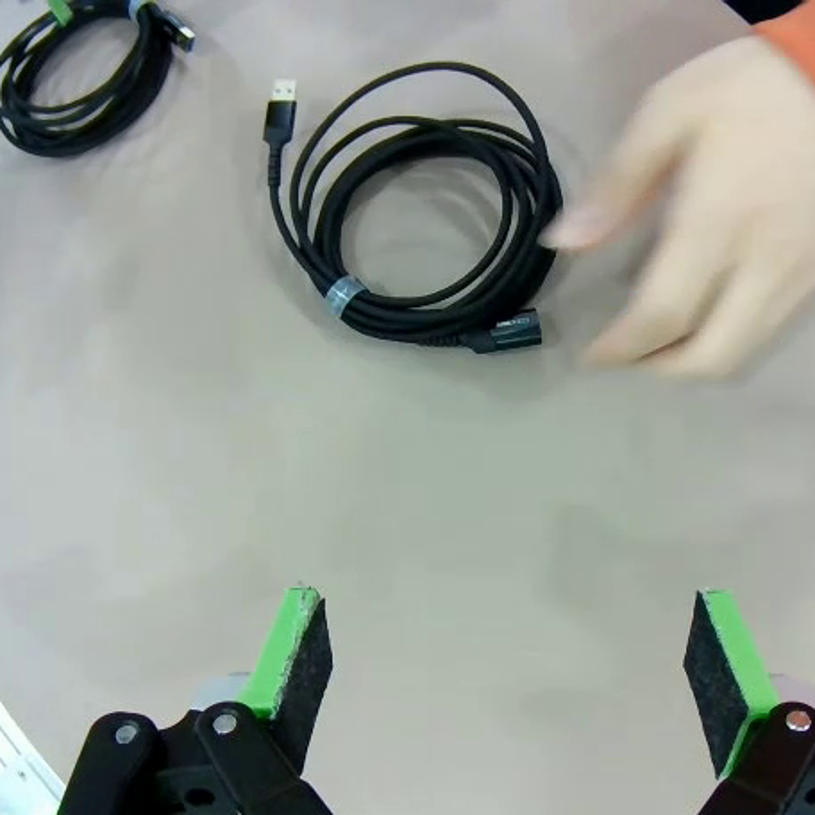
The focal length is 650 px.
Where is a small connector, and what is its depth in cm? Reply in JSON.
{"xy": [517, 331], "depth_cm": 28.1}
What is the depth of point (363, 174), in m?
0.289
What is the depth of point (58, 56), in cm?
30.1
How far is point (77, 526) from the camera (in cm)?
28.8
